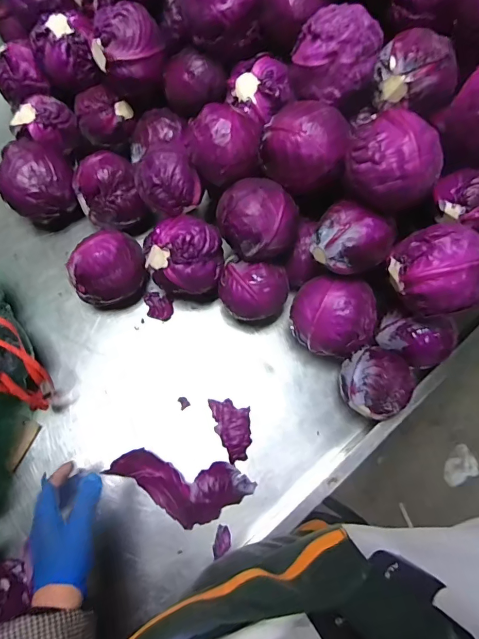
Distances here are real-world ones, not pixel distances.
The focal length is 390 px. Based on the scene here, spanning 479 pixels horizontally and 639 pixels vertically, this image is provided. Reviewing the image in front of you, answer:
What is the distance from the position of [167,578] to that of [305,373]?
345 millimetres

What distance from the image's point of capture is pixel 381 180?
1.422 ft

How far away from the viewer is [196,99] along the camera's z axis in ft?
1.927

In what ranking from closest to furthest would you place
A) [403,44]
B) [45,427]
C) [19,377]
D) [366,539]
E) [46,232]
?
1. [366,539]
2. [403,44]
3. [19,377]
4. [45,427]
5. [46,232]

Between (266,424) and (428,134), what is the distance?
43.0 centimetres

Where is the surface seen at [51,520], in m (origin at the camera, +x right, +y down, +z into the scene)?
(-0.208, 0.222, 0.426)

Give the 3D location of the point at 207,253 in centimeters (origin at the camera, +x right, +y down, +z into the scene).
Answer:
(-4.5, -9.4, 54.7)

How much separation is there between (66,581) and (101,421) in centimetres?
22.4

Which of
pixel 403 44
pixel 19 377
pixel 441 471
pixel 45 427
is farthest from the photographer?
pixel 441 471

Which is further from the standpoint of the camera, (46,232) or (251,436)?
(46,232)

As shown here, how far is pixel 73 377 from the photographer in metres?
0.609

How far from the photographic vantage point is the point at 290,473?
1.864 feet

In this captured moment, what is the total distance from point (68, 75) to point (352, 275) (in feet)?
1.754

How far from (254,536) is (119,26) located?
730mm

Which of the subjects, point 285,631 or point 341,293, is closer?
point 285,631

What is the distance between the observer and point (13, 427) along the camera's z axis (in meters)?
0.572

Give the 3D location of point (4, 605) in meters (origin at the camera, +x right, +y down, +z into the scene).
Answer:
(-0.309, 0.376, 0.507)

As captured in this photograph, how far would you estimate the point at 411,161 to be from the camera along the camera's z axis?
0.416m

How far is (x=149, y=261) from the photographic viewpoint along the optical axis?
565 millimetres

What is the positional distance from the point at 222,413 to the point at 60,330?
0.300 m

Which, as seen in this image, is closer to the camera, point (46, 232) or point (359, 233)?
point (359, 233)

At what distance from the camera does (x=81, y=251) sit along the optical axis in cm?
55.3

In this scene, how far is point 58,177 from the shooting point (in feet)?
1.964
